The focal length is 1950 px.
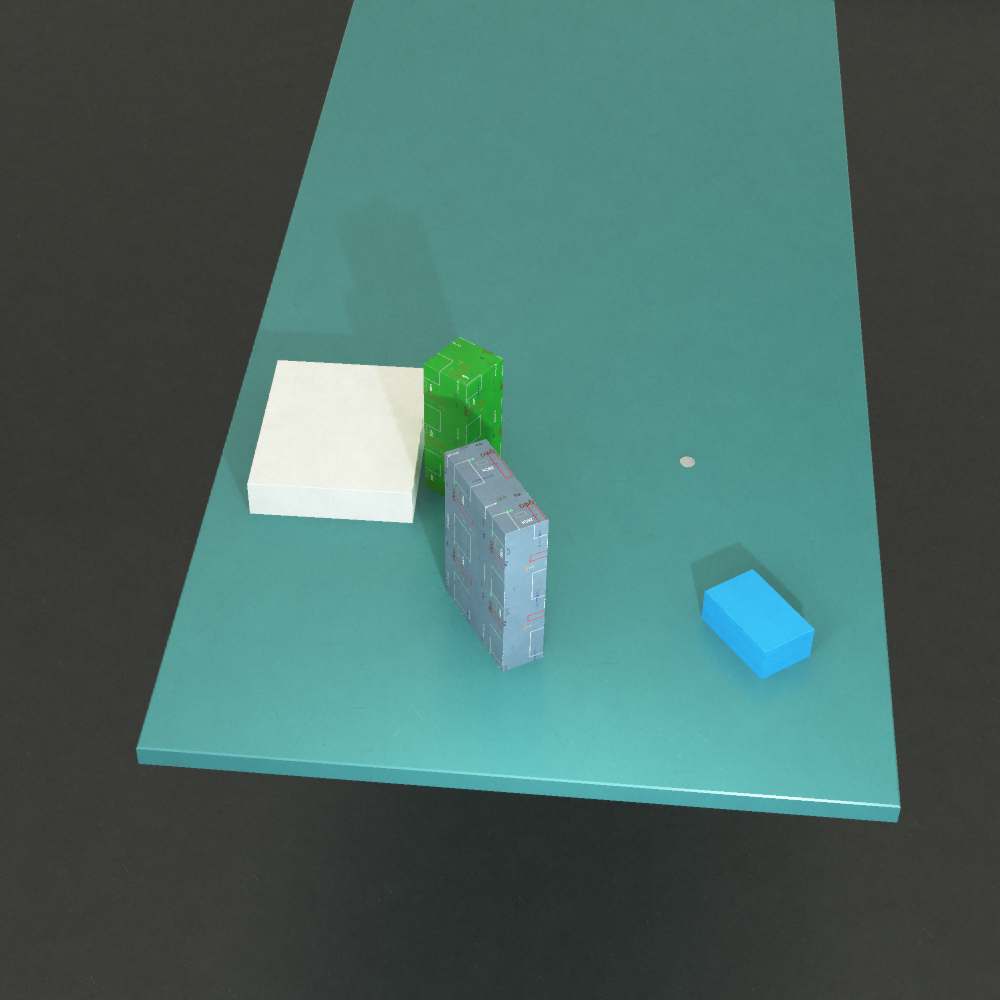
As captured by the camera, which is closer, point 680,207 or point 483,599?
point 483,599

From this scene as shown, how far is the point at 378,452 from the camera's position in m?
2.520

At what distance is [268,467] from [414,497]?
0.625 ft

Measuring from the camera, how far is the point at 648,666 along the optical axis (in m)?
2.322

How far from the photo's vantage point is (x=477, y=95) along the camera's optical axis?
3.273 metres

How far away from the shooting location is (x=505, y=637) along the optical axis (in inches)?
89.46

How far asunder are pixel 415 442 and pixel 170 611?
4.135 ft

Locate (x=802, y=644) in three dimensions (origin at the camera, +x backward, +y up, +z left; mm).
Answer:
(-2311, -171, -358)

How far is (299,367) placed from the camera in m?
2.646

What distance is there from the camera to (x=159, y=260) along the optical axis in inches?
176.27

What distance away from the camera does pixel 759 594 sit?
234.5 cm

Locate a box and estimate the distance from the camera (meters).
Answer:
(757, 624), 2.308 meters

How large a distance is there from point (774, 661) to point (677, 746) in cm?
16.6

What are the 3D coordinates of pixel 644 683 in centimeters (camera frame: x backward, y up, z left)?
(-230.2, -21.7, -17.1)

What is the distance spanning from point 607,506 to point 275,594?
0.448 meters

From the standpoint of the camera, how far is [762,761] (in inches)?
87.26

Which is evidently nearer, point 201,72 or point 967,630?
point 967,630

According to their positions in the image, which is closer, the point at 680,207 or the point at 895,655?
the point at 680,207
